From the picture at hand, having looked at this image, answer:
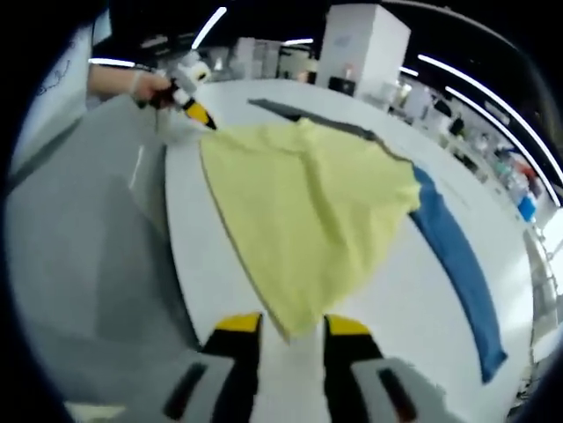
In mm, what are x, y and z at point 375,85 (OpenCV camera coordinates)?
(1334, -2226, 2002)

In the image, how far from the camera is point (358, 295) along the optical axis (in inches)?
5.71

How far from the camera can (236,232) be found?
6.83 inches

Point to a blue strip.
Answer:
(456, 259)

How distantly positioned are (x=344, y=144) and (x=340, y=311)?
1.073 ft

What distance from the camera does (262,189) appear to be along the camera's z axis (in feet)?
0.719

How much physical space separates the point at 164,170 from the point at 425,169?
0.582 m

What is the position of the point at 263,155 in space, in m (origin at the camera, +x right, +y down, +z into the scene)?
(-0.041, -0.112, 0.271)

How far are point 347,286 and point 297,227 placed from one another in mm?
75

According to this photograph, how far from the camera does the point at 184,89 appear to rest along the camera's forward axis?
26.0cm

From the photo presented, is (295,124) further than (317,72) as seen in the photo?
No

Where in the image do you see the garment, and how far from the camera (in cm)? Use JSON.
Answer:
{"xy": [304, 207], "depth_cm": 20.5}

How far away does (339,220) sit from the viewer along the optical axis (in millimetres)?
193

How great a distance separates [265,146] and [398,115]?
3941mm

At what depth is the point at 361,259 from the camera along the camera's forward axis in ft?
0.545

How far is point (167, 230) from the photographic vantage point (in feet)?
0.564

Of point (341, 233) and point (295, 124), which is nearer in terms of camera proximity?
point (341, 233)

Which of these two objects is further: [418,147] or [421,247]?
[418,147]

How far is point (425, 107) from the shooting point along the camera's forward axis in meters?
1.452
